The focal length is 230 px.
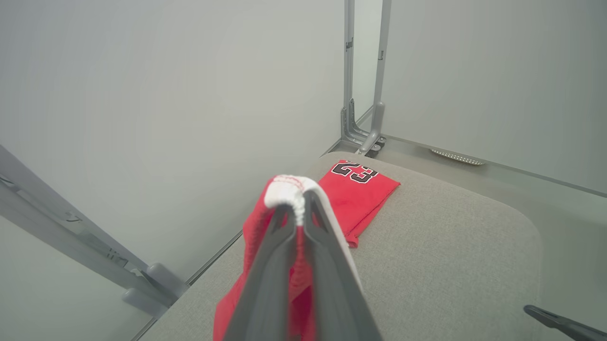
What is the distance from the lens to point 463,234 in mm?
439

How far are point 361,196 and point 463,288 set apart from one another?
0.772ft

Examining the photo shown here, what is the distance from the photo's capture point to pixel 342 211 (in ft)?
1.526

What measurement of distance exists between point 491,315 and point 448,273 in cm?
7.8

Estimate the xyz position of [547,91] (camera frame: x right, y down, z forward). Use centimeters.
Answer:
(56.4, -20.6, 50.7)

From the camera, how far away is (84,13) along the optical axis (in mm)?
273

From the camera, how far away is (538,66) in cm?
49.0

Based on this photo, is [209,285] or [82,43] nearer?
[82,43]

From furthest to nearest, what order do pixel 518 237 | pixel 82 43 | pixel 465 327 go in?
1. pixel 518 237
2. pixel 465 327
3. pixel 82 43

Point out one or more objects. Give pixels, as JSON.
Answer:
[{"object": "bunched white waistband", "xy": [287, 189]}]

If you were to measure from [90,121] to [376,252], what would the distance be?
0.497 metres

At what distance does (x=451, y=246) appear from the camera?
1.386 ft

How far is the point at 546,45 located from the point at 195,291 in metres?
0.863

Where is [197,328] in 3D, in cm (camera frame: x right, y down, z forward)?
(-16.6, 23.5, 35.9)

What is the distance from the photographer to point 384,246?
42.9cm

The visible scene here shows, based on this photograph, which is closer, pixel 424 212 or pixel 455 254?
pixel 455 254

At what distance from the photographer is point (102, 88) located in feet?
1.044

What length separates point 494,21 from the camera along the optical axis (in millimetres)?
492
